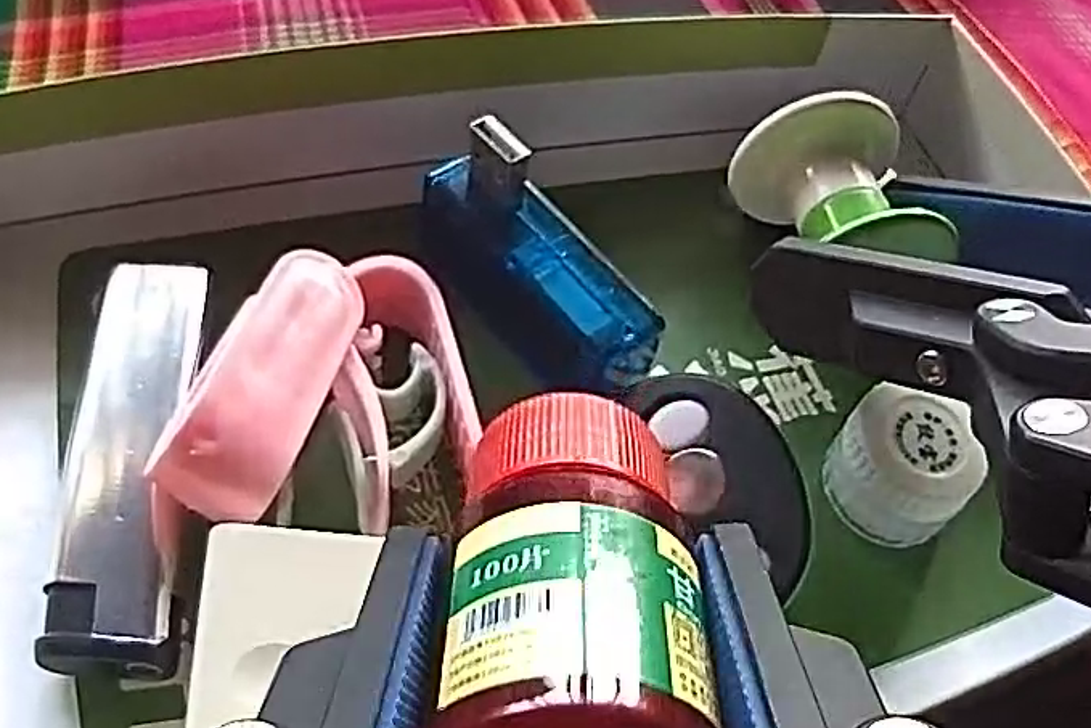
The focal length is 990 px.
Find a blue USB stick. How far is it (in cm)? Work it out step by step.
Pixel: (540, 267)
Edges: (478, 313), (582, 231)
Span in the image = sqrt((582 - 478)^2 + (313 - 231)^2) = 132 px
Physical span: about 2.5 cm
Distance from the camera = focal length * physical span / span in the image = 990 * 2.5 / 132 = 18.8 cm
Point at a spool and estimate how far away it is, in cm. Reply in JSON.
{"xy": [828, 180], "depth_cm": 16.8}
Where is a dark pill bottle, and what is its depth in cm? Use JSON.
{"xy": [571, 637], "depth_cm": 9.2}
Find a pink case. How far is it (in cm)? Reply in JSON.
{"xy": [275, 389], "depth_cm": 14.5}
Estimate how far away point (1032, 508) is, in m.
0.091
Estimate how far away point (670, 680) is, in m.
0.090
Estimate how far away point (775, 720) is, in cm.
8.1
